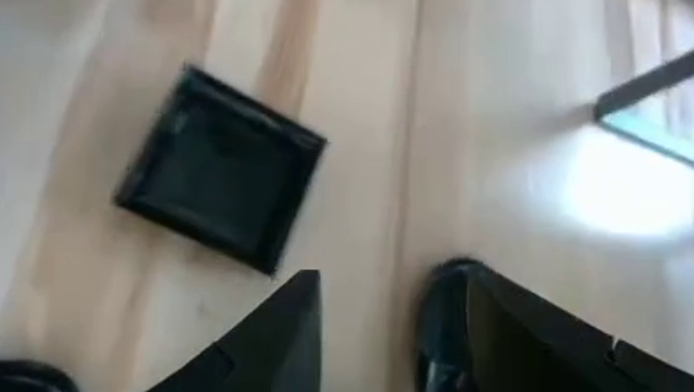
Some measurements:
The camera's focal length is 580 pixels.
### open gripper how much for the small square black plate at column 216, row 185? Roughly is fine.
The small square black plate at column 216, row 185: about 6 centimeters.

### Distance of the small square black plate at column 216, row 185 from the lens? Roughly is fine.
That's 21 centimeters.

